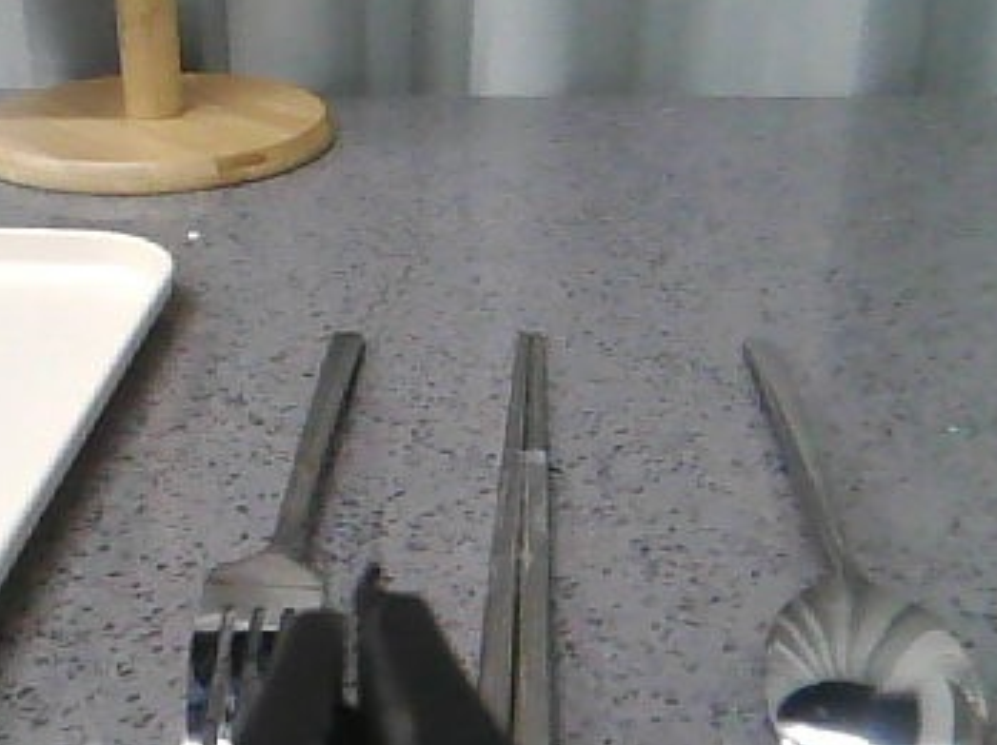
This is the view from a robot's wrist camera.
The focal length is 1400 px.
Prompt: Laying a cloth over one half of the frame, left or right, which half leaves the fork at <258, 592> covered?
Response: left

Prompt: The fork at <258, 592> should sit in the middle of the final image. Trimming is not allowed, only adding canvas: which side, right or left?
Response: left

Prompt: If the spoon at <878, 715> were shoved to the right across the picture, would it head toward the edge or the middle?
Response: the edge

